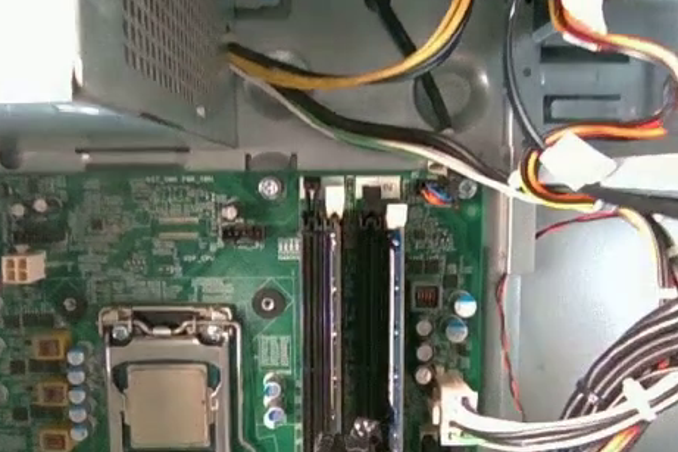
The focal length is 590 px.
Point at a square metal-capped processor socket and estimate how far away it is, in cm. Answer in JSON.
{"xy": [168, 354], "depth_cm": 21.7}
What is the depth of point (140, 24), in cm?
10.0
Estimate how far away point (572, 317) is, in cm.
23.5
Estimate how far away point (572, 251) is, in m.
0.232
